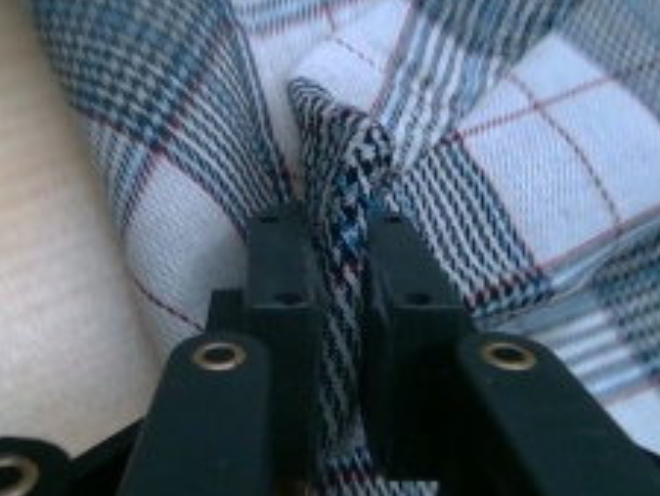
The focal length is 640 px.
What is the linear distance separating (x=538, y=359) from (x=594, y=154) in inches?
2.90

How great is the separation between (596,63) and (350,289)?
0.329ft

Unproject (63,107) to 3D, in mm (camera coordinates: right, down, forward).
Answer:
(-57, -30, 130)

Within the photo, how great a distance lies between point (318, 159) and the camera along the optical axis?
0.113m

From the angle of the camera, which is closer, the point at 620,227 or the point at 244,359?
the point at 244,359

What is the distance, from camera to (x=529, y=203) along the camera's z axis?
0.404ft

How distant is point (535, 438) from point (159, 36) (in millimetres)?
99

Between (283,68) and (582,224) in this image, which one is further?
(283,68)

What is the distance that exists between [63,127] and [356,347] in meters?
0.080

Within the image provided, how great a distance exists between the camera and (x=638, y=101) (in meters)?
0.148

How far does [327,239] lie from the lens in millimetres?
101

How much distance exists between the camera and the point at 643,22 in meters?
0.173

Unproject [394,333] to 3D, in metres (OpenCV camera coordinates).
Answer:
(0.008, 0.010, 0.079)

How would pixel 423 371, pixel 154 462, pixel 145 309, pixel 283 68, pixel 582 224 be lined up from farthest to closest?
1. pixel 283 68
2. pixel 582 224
3. pixel 145 309
4. pixel 423 371
5. pixel 154 462

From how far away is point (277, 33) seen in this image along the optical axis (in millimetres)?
147

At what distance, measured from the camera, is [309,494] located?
8.8 centimetres

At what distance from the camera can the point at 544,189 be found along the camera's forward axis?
126 mm

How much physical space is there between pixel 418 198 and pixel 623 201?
0.133 ft

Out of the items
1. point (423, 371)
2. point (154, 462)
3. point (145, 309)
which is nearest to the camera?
point (154, 462)

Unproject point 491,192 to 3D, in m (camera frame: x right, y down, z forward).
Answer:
(0.030, -0.011, 0.125)

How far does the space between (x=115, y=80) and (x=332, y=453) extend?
0.075 metres

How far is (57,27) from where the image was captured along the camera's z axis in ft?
0.388

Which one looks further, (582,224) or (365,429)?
(582,224)
